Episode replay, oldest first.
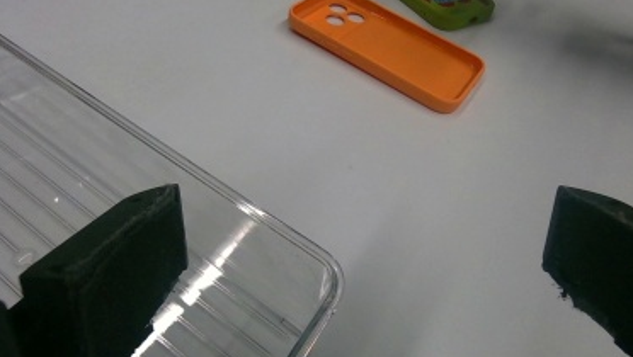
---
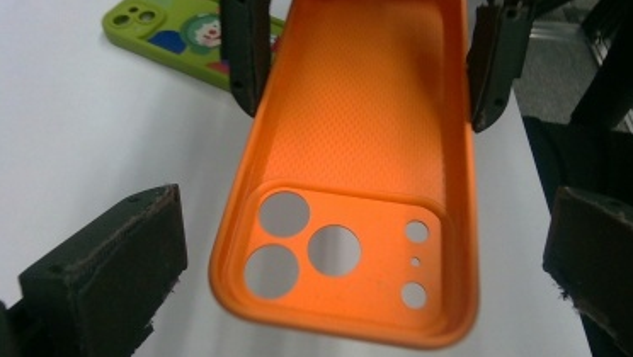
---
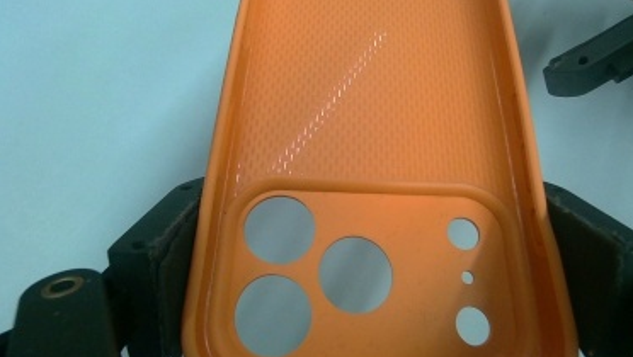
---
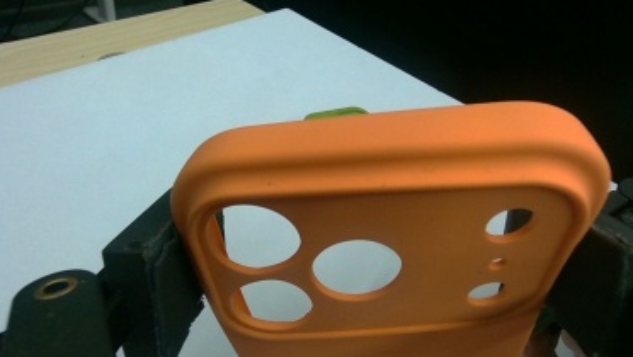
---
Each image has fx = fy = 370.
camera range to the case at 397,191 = 5.9cm.
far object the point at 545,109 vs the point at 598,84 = The point at 598,84.
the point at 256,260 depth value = 24.1cm.
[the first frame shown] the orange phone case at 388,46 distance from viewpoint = 30.3cm.
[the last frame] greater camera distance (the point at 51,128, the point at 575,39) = The point at 575,39.
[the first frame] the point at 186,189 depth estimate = 20.3cm.
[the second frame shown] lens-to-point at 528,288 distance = 21.4cm.
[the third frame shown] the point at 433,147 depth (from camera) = 9.2cm.
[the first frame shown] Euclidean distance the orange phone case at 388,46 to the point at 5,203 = 27.1cm.
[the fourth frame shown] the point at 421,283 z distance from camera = 7.5cm.
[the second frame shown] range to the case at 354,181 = 12.8cm.
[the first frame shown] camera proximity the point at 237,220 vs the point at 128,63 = The point at 237,220.
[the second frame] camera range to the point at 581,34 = 136.7cm.
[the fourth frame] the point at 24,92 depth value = 29.8cm.
